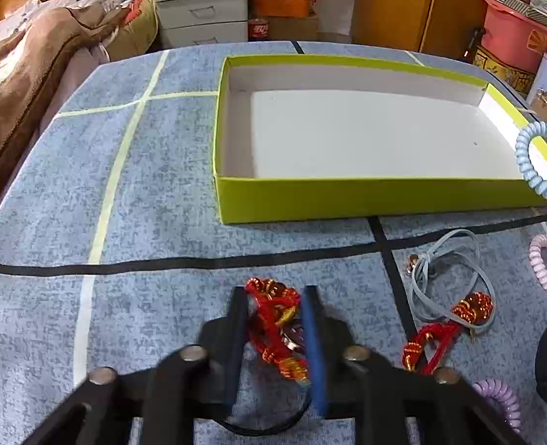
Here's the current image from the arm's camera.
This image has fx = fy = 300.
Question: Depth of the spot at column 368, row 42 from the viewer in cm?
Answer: approx. 128.3 centimeters

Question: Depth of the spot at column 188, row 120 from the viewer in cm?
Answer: approx. 21.6 centimeters

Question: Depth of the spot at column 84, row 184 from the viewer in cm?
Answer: approx. 17.1 centimeters

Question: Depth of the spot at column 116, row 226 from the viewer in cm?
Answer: approx. 15.4 centimeters

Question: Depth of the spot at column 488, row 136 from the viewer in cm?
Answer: approx. 22.3 centimeters

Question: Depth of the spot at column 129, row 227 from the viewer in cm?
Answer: approx. 15.3 centimeters

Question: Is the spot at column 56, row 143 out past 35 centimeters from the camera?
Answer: no

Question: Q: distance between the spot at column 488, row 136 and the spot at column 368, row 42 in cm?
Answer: approx. 137.5 centimeters

